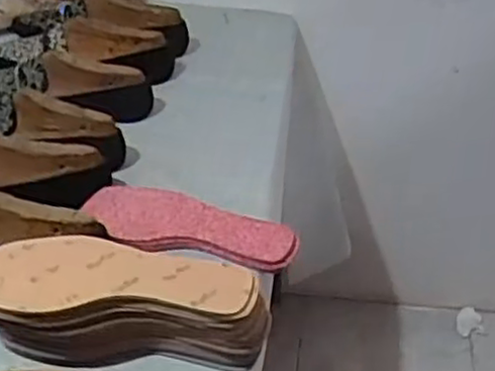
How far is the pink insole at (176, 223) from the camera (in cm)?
80.3
